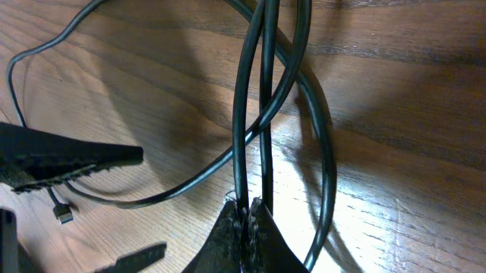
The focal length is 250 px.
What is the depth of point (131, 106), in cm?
17.4
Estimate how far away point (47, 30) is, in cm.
22.0
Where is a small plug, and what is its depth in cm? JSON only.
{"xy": [63, 213], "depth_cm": 27.4}
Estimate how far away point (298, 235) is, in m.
0.121
